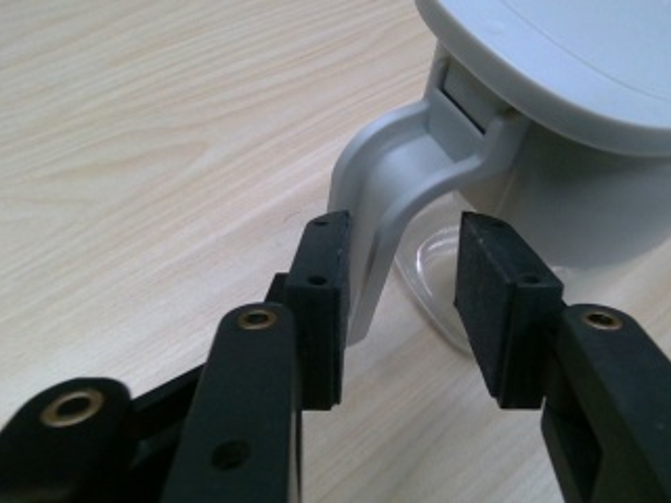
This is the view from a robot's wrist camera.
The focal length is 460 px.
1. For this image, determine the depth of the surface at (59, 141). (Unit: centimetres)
22.0
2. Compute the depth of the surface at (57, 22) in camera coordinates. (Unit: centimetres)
27.2
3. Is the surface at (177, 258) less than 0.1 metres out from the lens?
No
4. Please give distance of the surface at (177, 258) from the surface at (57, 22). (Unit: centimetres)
18.5
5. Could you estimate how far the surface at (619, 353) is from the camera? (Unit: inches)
2.5
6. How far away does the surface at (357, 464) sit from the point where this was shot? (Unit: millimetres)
144
